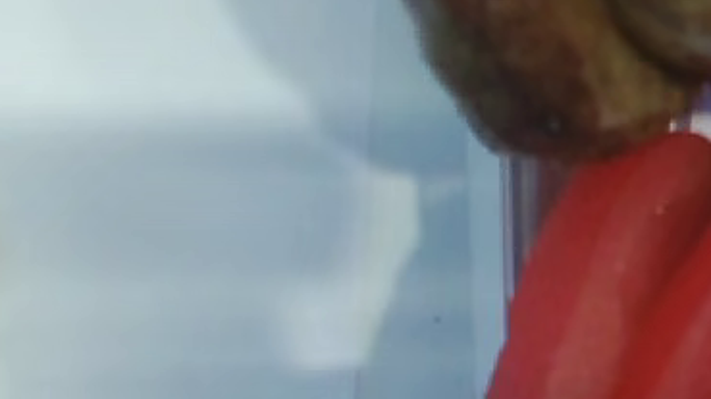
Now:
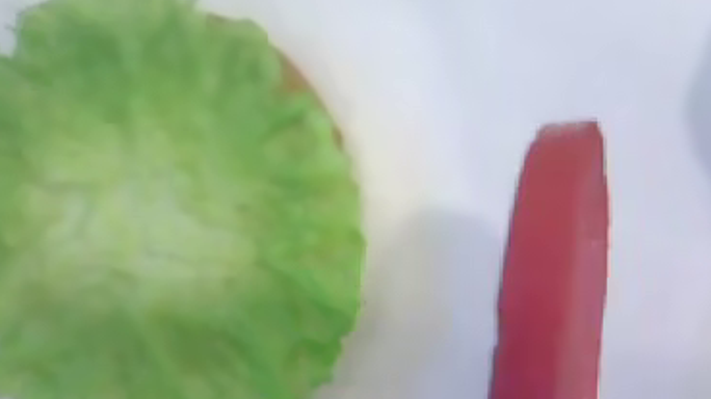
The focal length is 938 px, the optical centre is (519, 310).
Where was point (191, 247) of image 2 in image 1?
out of view
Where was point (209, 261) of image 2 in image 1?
out of view
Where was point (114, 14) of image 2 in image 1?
out of view
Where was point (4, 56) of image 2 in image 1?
out of view
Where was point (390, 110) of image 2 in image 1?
out of view
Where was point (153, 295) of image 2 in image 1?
out of view
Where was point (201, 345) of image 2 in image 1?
out of view
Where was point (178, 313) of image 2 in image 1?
out of view
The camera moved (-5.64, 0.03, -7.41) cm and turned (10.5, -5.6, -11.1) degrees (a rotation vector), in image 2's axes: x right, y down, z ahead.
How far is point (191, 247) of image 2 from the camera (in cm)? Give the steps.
Match in image 1: out of view, so can't triangulate
Estimated depth ≈ 23.8 cm
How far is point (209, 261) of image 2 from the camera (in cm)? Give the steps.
Match in image 1: out of view, so can't triangulate
Estimated depth ≈ 23.8 cm
